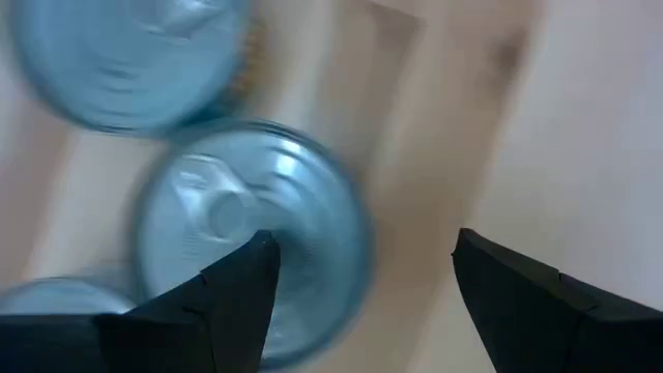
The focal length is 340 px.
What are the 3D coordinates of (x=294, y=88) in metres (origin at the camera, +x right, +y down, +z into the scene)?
(-0.017, -0.043, 0.144)

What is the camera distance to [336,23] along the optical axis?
0.142m

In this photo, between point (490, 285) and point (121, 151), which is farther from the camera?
point (121, 151)

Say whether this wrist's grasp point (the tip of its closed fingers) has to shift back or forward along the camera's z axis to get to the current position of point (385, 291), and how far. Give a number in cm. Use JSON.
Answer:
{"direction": "forward", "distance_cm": 3.2}

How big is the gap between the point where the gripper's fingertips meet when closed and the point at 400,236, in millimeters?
36

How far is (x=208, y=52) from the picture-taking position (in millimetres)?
114

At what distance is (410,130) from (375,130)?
15 mm

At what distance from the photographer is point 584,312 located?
5.7 centimetres

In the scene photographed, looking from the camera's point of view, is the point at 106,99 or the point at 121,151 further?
the point at 121,151

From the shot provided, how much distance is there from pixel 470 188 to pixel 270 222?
0.082 metres

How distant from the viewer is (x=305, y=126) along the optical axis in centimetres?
14.4

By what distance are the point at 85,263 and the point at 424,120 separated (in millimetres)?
166

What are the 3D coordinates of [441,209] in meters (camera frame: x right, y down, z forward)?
(0.045, 0.008, 0.139)

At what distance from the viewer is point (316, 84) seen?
14.3 centimetres

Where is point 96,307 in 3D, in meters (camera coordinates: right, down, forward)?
(-0.084, 0.042, 0.118)

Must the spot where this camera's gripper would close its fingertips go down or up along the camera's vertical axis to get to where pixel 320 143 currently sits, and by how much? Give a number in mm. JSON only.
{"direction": "up", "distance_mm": 39}

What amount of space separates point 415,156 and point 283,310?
0.261 feet

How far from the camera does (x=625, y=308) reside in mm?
58

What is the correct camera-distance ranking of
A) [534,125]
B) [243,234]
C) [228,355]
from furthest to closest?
[534,125] → [243,234] → [228,355]

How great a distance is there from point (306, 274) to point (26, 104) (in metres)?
0.155

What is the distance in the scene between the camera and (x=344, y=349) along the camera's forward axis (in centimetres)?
14.4

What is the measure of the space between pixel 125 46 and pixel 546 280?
0.145 meters

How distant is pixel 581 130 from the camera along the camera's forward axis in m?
0.134

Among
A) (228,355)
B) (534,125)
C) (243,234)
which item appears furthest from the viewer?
(534,125)

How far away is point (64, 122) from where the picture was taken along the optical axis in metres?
0.154

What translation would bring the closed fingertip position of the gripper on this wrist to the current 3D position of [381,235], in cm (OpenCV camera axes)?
(1.0, 0.0, 3.2)

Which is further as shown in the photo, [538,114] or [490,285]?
[538,114]
